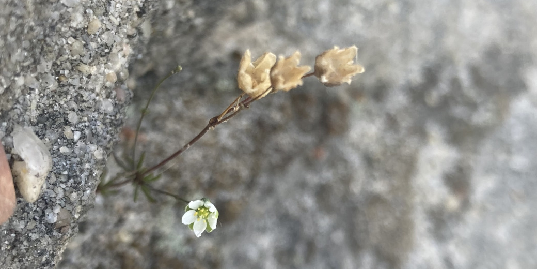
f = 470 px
Query: Roughly how long would you say the flowering plant @ (254, 89) is? I need it in cm. Round it.
Result: 4 cm.
